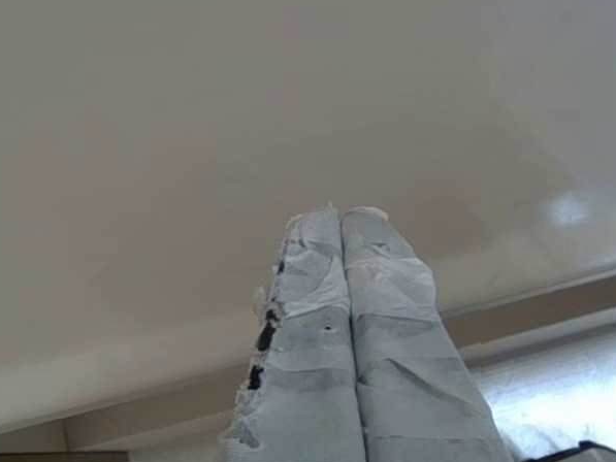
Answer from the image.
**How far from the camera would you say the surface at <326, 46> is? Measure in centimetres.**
23.0

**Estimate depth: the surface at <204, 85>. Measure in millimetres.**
222

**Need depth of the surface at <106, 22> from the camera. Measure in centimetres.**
22.3

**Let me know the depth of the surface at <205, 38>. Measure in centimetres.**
22.5

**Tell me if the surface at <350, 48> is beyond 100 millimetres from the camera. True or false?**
True

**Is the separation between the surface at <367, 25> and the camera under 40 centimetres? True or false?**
True

